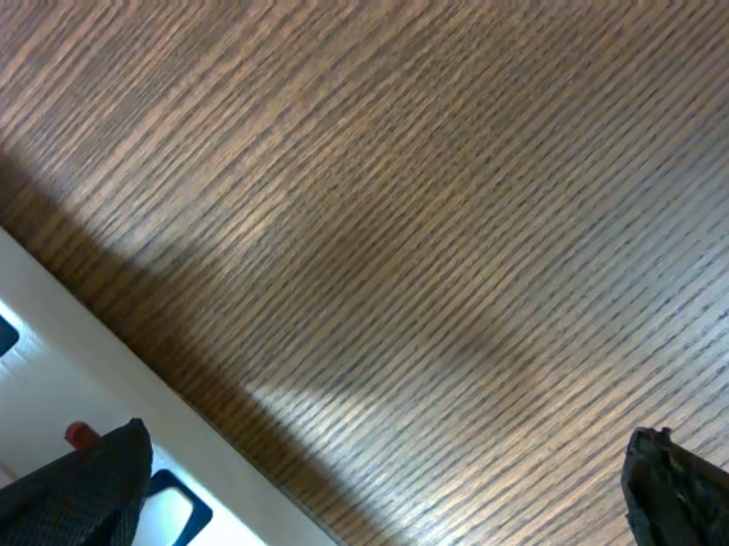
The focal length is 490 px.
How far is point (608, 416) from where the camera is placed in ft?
0.370

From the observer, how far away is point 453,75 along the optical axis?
101 millimetres

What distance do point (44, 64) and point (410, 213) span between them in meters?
0.086

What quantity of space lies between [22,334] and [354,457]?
76 millimetres

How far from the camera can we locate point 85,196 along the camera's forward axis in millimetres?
114

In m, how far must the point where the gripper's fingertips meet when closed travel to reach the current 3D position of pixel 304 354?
0.032

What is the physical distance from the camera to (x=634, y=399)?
111 mm

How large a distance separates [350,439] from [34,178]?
0.309 ft

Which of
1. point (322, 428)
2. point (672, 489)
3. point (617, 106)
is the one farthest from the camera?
point (322, 428)

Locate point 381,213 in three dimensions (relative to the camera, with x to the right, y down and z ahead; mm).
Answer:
(4, -13, 108)

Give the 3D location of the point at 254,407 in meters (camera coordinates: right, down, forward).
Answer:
(-0.026, 0.032, 0.120)

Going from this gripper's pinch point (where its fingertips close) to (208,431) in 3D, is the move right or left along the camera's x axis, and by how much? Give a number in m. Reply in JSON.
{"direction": "left", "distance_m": 0.041}

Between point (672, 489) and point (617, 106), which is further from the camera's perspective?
point (617, 106)

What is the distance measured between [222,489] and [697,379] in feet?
0.361

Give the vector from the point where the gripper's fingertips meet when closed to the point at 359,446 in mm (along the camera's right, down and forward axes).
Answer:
(-6, 8, 25)

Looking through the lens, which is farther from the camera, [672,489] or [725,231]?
[725,231]

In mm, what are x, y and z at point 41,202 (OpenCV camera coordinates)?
(-73, -16, 115)

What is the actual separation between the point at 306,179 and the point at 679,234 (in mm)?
82

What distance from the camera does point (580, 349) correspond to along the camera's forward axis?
110mm

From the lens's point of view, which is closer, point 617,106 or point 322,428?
point 617,106

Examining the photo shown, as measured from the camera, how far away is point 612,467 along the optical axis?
0.378 ft

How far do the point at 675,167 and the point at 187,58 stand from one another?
0.348 feet

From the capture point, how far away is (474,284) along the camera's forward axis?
4.31 inches

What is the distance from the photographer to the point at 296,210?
0.110 meters

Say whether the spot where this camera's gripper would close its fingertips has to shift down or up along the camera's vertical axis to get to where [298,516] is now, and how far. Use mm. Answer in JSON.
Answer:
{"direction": "down", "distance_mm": 25}

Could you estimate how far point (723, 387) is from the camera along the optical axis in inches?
4.28

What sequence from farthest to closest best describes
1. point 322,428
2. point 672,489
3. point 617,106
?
point 322,428 → point 617,106 → point 672,489
